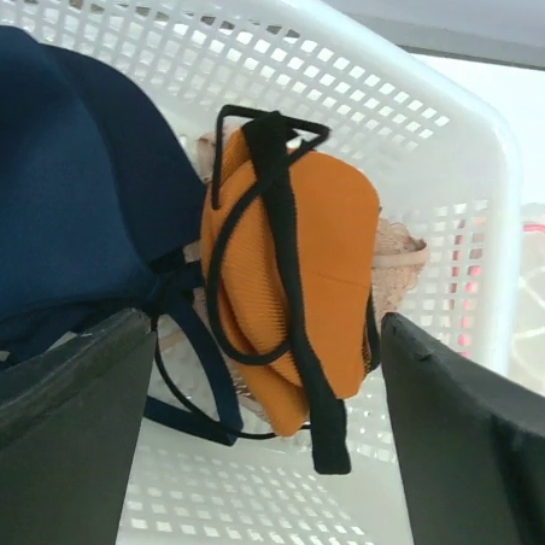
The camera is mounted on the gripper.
The white basket at (210, 31), relative to the gripper: left side or right side?
Answer: Left.
How far forward along the gripper's axis does the white basket at (210, 31) sit relative to the gripper's fingertips?
Answer: Around 19.6 cm.
